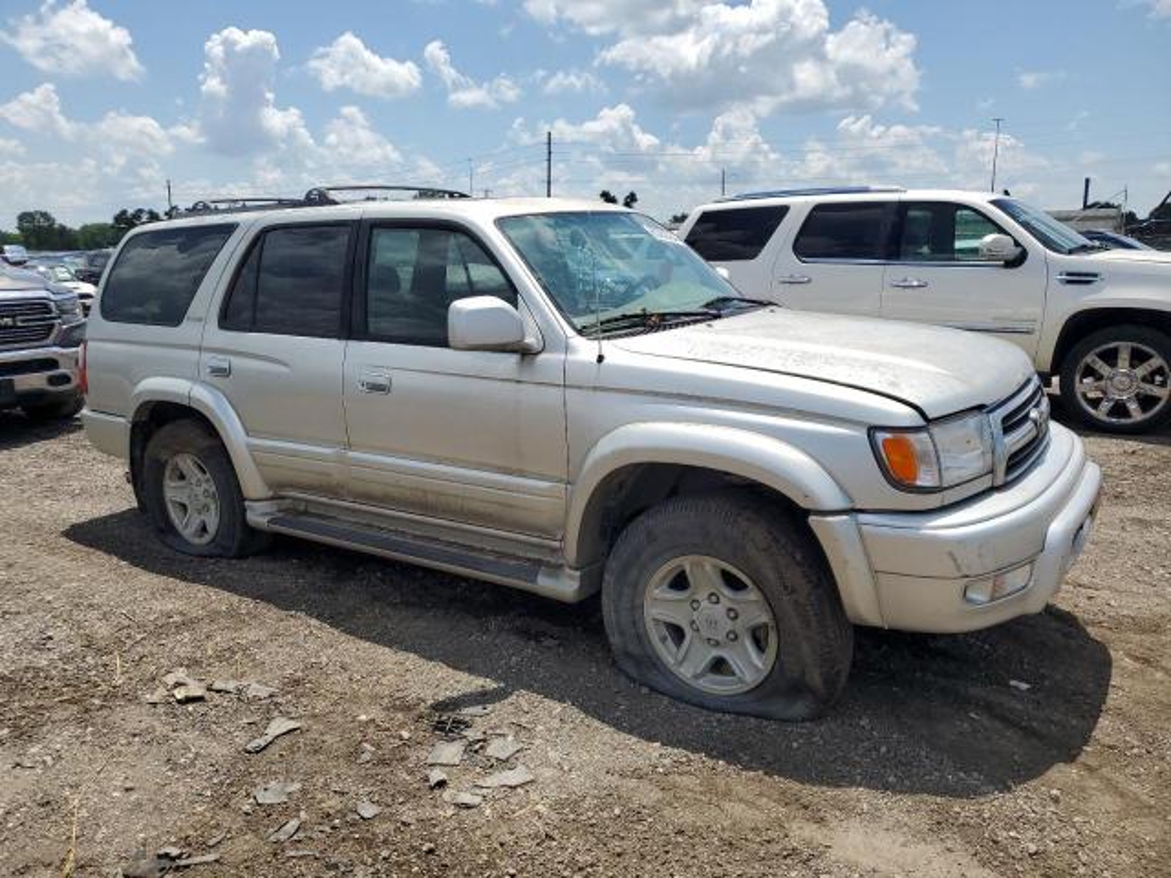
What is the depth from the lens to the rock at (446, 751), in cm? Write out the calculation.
Edges: (429, 753), (464, 753)
Actual span across the view ≈ 11.8 cm
Span in pixels = 464 - 429 = 35 px
Focal length ≈ 990 px
Distance from the camera = focal length × actual span / span in pixels = 990 × 11.8 / 35 = 333.8 cm
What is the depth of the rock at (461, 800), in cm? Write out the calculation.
Edges: (445, 799), (483, 799)
Actual span across the view ≈ 11.9 cm
Span in pixels = 483 - 445 = 38 px
Distance from the camera = focal length × actual span / span in pixels = 990 × 11.9 / 38 = 310.0 cm
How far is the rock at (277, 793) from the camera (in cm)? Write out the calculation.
Edges: (252, 793), (299, 790)
Actual span across the view ≈ 15.2 cm
Span in pixels = √((299 - 252)² + (793 - 790)²) = 47 px
Distance from the camera = focal length × actual span / span in pixels = 990 × 15.2 / 47 = 320.2 cm
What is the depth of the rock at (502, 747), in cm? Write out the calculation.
Edges: (485, 747), (521, 747)
Actual span across the view ≈ 12.4 cm
Span in pixels = 521 - 485 = 36 px
Distance from the camera = focal length × actual span / span in pixels = 990 × 12.4 / 36 = 341.0 cm
